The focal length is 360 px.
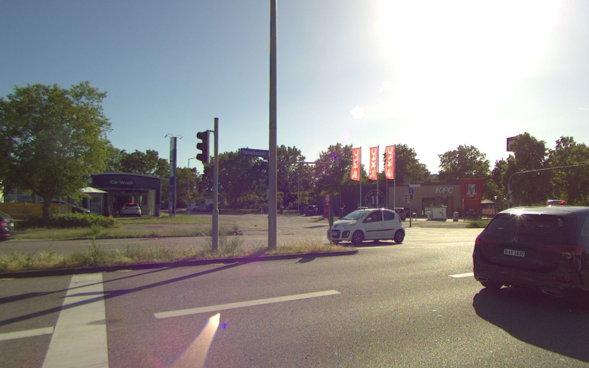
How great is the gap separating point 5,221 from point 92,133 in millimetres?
11218

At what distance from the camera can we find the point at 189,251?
8991 millimetres

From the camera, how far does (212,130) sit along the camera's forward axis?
9625mm

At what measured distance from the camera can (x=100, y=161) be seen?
2210 centimetres

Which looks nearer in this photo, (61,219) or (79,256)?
(79,256)

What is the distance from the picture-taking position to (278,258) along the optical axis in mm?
9368

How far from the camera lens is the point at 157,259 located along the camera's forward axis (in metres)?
8.24

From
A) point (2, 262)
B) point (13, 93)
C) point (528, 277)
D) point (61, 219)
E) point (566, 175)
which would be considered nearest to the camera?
point (528, 277)

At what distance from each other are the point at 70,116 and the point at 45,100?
2200 mm

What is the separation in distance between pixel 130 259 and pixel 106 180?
31627mm

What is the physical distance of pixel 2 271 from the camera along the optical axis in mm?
6847

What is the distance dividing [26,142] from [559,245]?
24.2m

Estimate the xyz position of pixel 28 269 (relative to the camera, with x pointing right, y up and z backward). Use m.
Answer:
(-5.09, -1.58, -7.02)

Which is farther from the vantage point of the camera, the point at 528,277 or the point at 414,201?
the point at 414,201

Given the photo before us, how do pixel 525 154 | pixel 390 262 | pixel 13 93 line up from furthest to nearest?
pixel 525 154
pixel 13 93
pixel 390 262

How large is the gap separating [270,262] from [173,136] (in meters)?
29.8

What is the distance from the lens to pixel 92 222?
75.7 ft

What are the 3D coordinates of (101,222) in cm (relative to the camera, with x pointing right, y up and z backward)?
(-1234, -238, -2347)

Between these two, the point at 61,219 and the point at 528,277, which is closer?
the point at 528,277

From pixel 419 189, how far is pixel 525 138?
61.5 ft

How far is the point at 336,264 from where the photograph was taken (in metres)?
8.44

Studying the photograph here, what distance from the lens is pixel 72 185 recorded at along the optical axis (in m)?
23.1

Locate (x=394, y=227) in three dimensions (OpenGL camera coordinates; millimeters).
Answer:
(4316, -1816, -15571)
